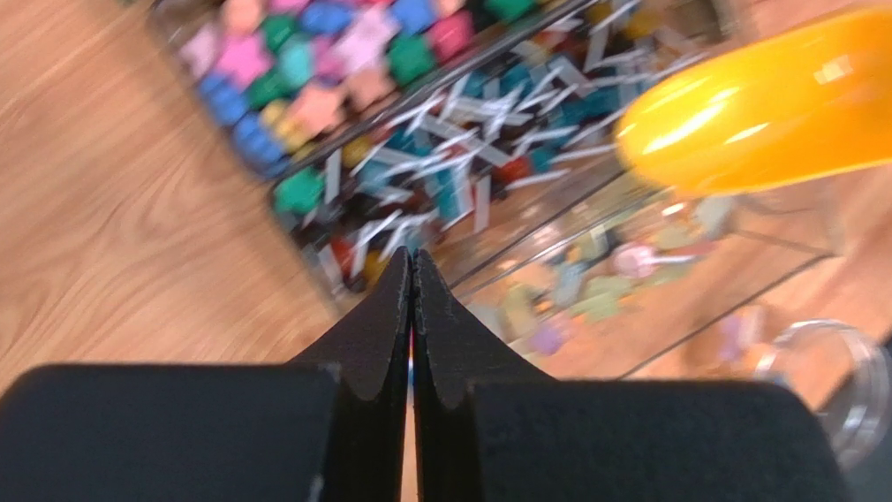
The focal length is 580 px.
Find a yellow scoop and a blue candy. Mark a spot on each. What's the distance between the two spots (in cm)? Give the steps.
Yellow scoop: at (836, 98), depth: about 20.7 cm
Blue candy: at (412, 10), depth: about 27.0 cm
Gap in the image plane: about 16.3 cm
Depth gap = 27.0 - 20.7 = 6.3 cm
Total distance = sqrt(gap in the image plane^2 + depth gap^2) = sqrt(16.3^2 + 6.3^2) = 17.5 cm
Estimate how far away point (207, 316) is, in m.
0.280
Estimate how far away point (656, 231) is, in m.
0.341
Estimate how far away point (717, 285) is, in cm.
35.6
